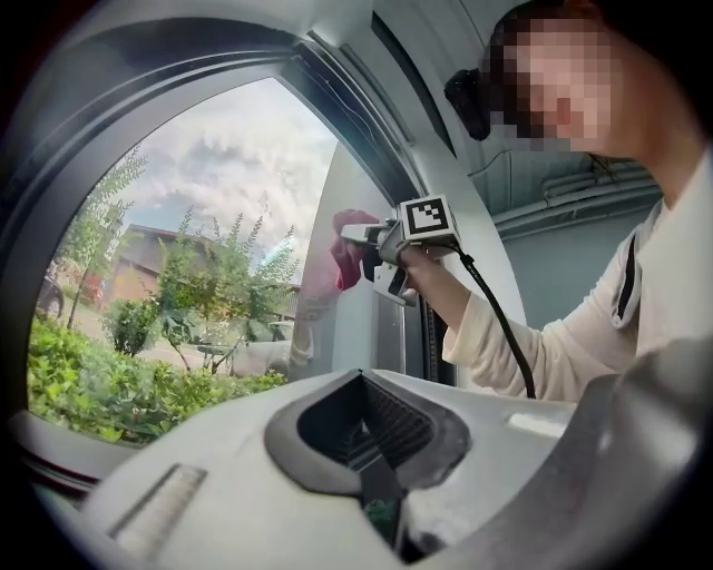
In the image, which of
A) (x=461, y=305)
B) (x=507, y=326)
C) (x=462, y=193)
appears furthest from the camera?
(x=462, y=193)

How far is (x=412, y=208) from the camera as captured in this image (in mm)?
217

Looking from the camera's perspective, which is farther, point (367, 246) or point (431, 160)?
point (431, 160)

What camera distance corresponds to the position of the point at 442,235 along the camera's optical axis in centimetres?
19.6

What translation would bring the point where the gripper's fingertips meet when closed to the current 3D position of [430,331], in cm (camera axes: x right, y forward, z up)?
(20.5, 35.1, -8.1)

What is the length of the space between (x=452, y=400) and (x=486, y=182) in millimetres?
2295

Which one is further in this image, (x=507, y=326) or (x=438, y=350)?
(x=438, y=350)

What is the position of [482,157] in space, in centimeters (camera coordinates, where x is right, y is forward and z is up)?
(121.7, 117.2, 125.2)

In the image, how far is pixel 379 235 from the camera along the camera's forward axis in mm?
254

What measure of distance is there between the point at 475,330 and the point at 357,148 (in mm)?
629

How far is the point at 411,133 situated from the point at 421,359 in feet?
4.475

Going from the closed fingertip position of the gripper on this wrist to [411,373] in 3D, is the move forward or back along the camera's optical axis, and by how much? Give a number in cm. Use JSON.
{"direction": "forward", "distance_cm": 31.4}

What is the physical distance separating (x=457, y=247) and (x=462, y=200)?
0.573 m

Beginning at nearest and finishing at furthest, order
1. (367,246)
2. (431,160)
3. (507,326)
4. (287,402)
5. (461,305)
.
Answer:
(287,402) < (507,326) < (461,305) < (367,246) < (431,160)

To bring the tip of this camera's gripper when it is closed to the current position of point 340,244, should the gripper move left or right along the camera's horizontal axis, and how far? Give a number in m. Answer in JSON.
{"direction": "left", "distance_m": 0.040}

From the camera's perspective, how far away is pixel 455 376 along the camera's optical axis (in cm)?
42.5

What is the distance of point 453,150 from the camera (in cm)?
107.6

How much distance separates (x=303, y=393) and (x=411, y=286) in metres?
0.212

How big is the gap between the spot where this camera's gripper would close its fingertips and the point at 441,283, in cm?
17.3

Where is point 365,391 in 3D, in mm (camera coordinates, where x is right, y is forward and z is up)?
(5, 97, -68)

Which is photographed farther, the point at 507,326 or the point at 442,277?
the point at 442,277

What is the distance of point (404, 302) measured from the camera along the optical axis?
251mm

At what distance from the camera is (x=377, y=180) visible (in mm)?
617

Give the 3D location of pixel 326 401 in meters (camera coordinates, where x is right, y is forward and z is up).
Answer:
(-0.015, 0.073, -0.057)

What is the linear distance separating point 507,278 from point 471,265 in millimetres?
384

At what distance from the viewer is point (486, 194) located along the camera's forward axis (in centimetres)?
156.7

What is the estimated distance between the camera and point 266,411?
5.5 centimetres
